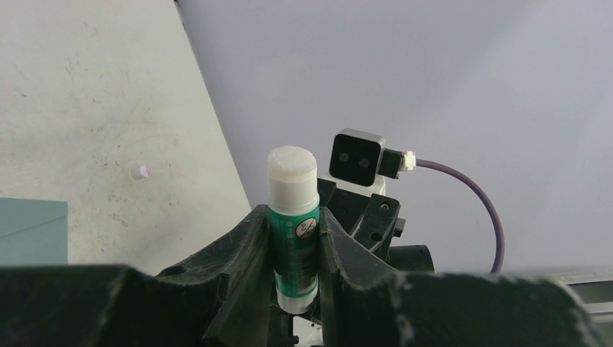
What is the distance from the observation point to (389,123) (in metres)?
0.758

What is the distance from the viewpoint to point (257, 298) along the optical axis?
102mm

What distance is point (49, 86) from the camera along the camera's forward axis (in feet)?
1.343

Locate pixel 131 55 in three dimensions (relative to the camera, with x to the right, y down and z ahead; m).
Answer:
(-0.312, -0.219, 0.557)

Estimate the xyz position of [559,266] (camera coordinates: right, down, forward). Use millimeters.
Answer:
(641, 224, 779)

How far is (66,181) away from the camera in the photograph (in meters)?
0.401

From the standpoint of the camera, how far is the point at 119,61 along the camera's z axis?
52.8 centimetres

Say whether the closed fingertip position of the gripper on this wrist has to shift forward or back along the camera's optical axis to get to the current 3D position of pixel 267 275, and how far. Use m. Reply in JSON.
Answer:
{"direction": "back", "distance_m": 0.027}

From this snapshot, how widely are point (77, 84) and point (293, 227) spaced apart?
0.488 metres

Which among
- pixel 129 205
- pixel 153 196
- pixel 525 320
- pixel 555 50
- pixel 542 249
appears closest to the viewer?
pixel 525 320

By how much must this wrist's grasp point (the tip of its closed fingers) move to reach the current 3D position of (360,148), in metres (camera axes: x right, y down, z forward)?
(0.053, -0.042, 0.119)

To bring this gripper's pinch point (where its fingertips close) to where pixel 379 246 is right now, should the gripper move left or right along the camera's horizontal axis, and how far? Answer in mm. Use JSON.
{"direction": "right", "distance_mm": 56}

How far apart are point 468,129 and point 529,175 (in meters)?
0.186

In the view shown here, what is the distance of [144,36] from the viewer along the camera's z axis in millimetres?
599

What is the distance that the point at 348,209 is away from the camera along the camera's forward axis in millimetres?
249

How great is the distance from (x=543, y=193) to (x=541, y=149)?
110mm

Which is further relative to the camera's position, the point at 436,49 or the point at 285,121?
the point at 285,121

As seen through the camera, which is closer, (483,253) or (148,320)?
(148,320)

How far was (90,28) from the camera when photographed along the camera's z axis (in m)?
0.490

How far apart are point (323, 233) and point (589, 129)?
86.8 cm

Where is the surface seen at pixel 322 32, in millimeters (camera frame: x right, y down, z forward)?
(42, -337, 724)

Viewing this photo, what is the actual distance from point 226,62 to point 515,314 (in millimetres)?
846

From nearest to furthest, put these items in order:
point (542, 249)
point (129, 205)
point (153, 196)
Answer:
1. point (129, 205)
2. point (153, 196)
3. point (542, 249)

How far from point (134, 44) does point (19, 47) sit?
7.95 inches

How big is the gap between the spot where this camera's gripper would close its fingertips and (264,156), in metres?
0.698

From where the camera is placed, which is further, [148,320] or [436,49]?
[436,49]

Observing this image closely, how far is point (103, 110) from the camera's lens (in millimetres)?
476
